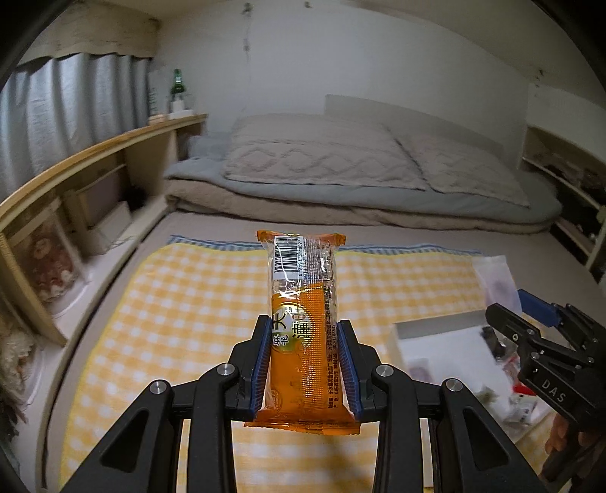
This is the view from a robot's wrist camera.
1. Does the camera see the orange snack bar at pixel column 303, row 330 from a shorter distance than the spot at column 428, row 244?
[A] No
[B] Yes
[B] Yes
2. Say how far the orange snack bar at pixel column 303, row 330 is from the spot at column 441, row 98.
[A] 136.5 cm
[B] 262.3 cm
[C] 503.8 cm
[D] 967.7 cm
[A] 136.5 cm
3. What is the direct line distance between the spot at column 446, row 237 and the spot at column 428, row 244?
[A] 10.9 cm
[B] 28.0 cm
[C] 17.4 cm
[C] 17.4 cm
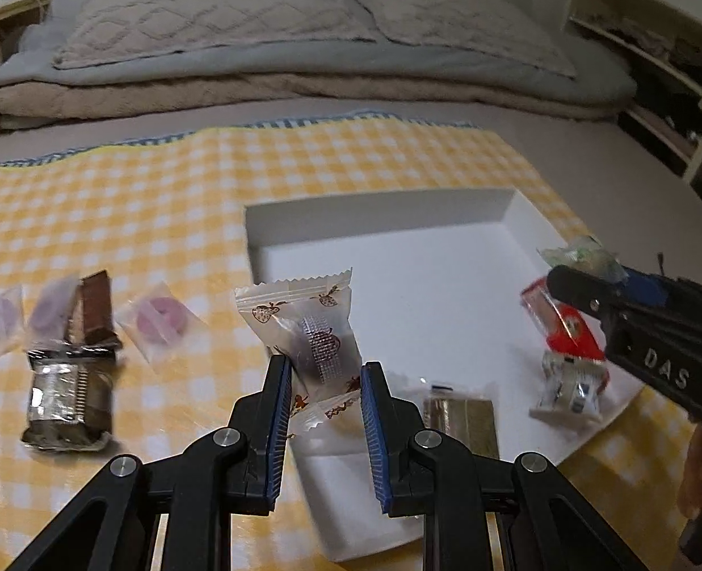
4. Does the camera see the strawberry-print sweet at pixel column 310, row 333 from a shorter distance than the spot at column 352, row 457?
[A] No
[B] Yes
[B] Yes
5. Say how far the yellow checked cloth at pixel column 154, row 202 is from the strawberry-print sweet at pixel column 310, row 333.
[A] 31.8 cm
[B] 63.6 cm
[A] 31.8 cm
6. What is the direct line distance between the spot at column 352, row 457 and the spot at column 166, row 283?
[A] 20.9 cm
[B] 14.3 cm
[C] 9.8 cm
[A] 20.9 cm
